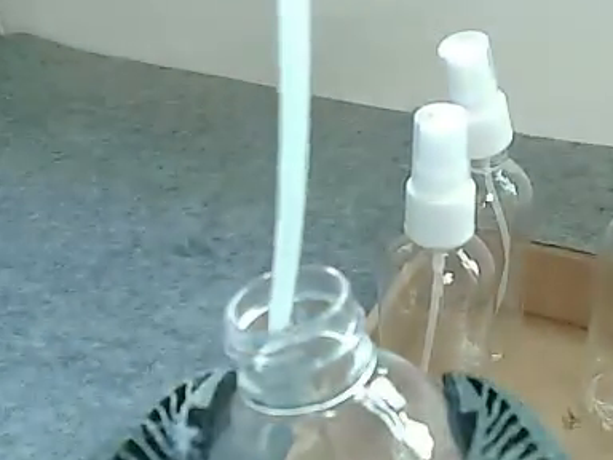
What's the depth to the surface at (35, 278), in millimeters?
408 mm.
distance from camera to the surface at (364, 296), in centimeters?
The camera is 36.5 cm from the surface at (364, 296).
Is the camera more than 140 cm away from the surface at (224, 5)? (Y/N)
N
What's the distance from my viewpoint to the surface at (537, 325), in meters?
Close to 0.332 m.
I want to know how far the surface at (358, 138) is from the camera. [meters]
Its depth is about 0.503 m.
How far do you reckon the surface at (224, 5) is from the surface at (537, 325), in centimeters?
About 37.2 cm.
